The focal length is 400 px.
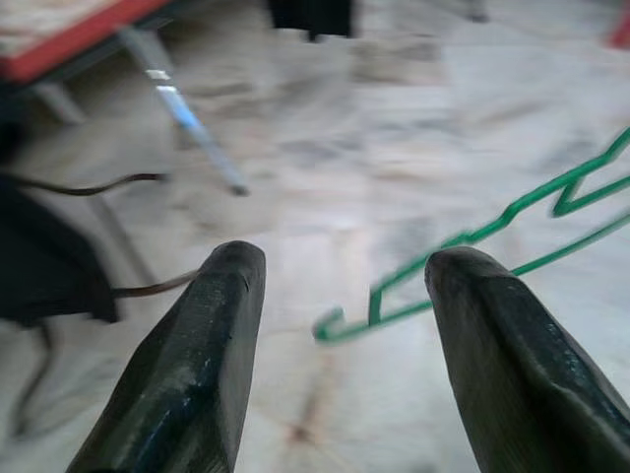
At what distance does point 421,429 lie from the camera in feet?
2.56

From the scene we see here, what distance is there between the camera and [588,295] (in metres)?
0.85

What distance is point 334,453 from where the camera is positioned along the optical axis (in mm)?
779

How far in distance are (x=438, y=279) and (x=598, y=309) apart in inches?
37.01

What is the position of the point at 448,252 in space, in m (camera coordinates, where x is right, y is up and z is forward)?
(0.031, -0.004, 0.095)

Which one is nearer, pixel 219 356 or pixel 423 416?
pixel 219 356

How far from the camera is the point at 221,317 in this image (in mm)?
64

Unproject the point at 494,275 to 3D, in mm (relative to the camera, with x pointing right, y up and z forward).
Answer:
(34, -8, 77)

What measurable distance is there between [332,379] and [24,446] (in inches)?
26.81

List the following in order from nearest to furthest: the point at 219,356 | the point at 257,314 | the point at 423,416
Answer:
the point at 219,356
the point at 257,314
the point at 423,416

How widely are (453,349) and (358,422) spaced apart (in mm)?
798

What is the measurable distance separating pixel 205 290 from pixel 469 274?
52 mm

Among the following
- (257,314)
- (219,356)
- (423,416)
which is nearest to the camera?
(219,356)

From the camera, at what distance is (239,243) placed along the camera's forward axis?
0.312ft

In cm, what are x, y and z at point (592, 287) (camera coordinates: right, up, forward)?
(59.1, -11.5, 85.6)

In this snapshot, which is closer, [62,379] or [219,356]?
[219,356]

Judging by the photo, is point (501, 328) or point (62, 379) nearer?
point (501, 328)

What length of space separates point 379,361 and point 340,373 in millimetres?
88

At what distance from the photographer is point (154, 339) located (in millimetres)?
61

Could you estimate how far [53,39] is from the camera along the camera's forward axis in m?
0.32

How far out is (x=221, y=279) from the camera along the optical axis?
74 mm

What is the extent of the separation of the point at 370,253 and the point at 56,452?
810mm

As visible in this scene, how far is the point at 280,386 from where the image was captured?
85.4 centimetres
